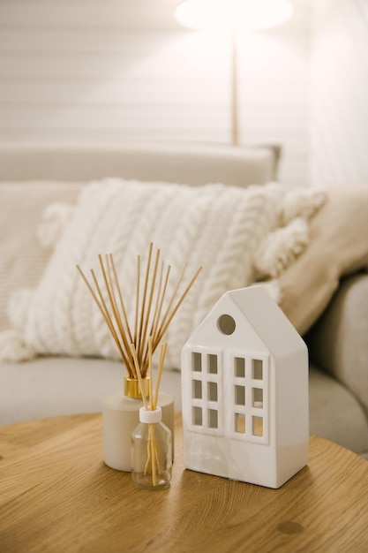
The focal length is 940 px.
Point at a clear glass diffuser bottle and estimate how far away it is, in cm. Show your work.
Position in the image: (151, 450)
Opposite edges: (149, 409), (152, 488)
Span in the image = sqrt((152 - 149)^2 + (488 - 409)^2) = 79 px
Real span: about 8.7 cm
Depth = focal length * real span / span in the image = 940 * 8.7 / 79 = 103.5 cm
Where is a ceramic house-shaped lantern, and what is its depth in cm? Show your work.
Position in the image: (245, 392)
Opposite edges: (244, 288), (247, 481)
Span in the image = sqrt((247 - 244)^2 + (481 - 288)^2) = 193 px
Real span: about 21.3 cm
Depth = focal length * real span / span in the image = 940 * 21.3 / 193 = 103.7 cm
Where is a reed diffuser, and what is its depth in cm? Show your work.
Position in the image: (135, 343)
Opposite edges: (123, 470), (151, 242)
Span in the image = sqrt((151 - 123)^2 + (470 - 242)^2) = 230 px
Real span: about 26.2 cm
Depth = focal length * real span / span in the image = 940 * 26.2 / 230 = 107.1 cm
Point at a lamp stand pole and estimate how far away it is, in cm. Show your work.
Position in the image: (234, 89)
Opposite edges: (234, 26), (235, 145)
Span in the image = sqrt((235 - 234)^2 + (145 - 26)^2) = 119 px
Real span: about 34.6 cm
Depth = focal length * real span / span in the image = 940 * 34.6 / 119 = 273.3 cm
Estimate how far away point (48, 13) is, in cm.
308.6
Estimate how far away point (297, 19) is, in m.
3.063
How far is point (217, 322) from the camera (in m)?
1.046
